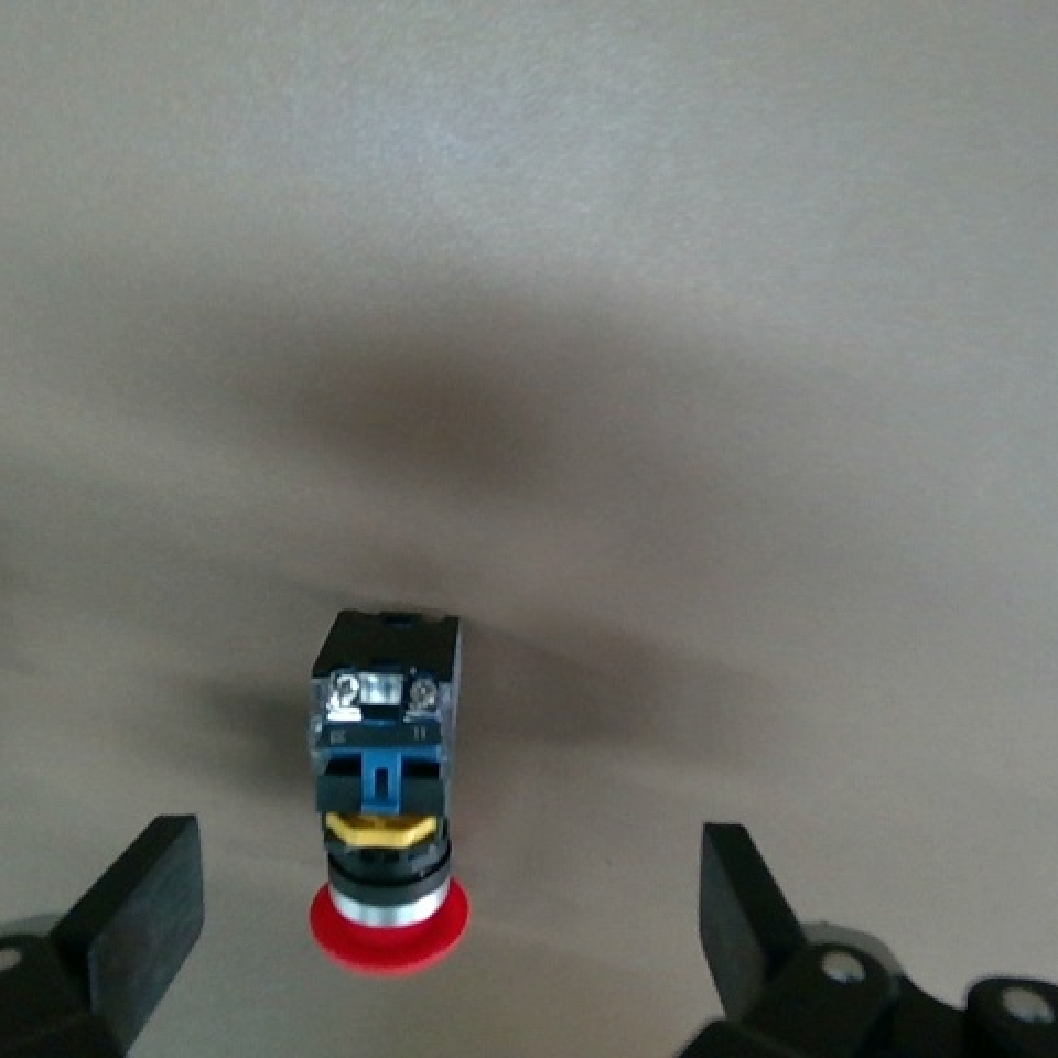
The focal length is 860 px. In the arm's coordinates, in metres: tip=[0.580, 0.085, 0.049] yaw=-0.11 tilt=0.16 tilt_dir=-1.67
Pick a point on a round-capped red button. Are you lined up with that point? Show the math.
Round-capped red button: pixel (386, 812)
Spot straight below the gripper: (466, 738)
Gap right in the image ≈ -0.016 m
Gap up in the image ≈ -0.004 m
Image right, in the arm's axes = (cos(yaw), sin(yaw)) = (cos(-0.11), sin(-0.11)) = (0.994, -0.110)
Image up, in the arm's axes = (-sin(yaw), cos(yaw)) = (0.110, 0.994)
Move = gap right * image right + gap up * image up = -0.016 * (0.994, -0.110) + (-0.004) * (0.110, 0.994) = (-0.016, -0.002) m
Goal = tip + move = (0.580, 0.085) + (-0.016, -0.002) = (0.564, 0.083) m
Distance to move = sqrt((-0.016)^2 + (-0.002)^2) = 0.016 m
Lined up (within 0.02 m)? 0.016 < 0.02, so yes
